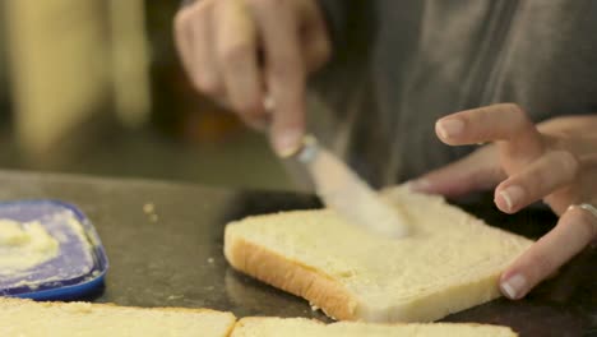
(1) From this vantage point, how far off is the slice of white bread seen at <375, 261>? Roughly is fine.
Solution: Approximately 711 mm
